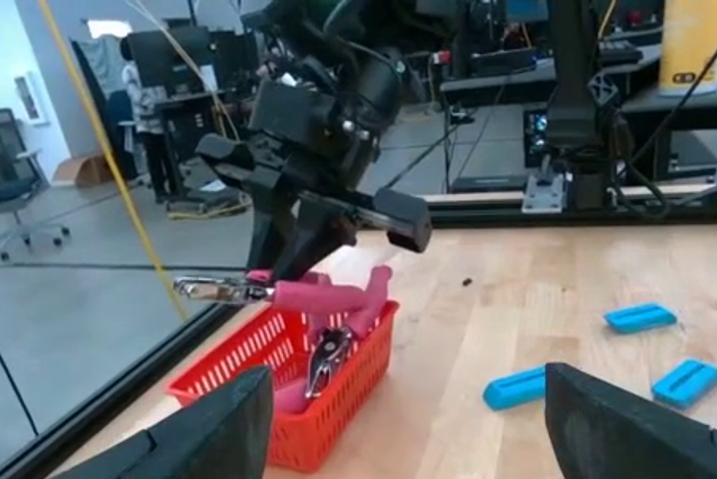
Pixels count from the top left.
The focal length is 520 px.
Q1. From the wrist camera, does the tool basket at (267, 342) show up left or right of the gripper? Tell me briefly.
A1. Hmm, left.

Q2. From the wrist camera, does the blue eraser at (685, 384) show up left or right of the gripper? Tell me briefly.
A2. Hmm, right.

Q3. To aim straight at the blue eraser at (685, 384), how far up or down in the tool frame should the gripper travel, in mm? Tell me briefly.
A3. I'd say 116 millimetres down.

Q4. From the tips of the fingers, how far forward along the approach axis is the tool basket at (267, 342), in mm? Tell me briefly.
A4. About 281 millimetres.

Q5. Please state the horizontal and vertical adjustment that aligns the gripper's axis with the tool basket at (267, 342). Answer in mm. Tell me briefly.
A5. It's 82 millimetres left and 125 millimetres down.

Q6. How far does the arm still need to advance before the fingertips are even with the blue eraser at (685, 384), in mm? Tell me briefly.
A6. About 200 millimetres along the axis.

